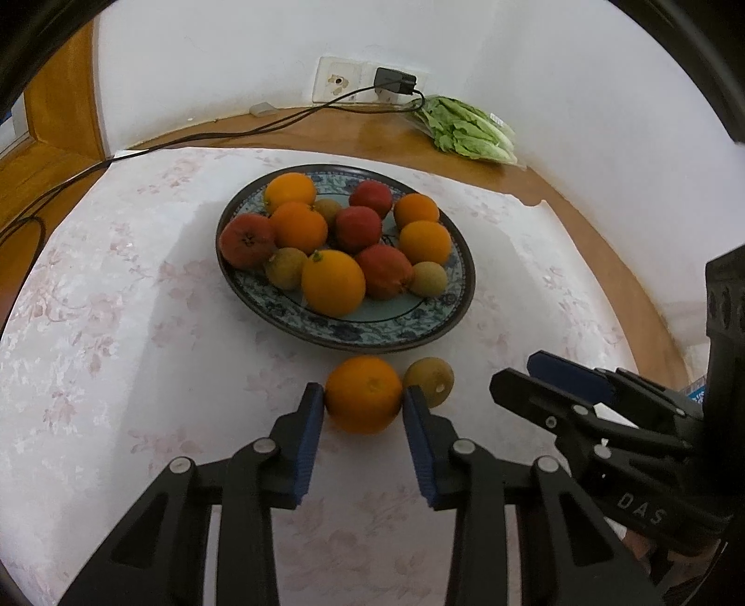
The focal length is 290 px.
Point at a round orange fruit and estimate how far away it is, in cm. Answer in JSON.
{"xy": [363, 394], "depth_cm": 11.1}
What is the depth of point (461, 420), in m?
0.15
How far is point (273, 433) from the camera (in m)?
0.09
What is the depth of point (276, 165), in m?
0.25
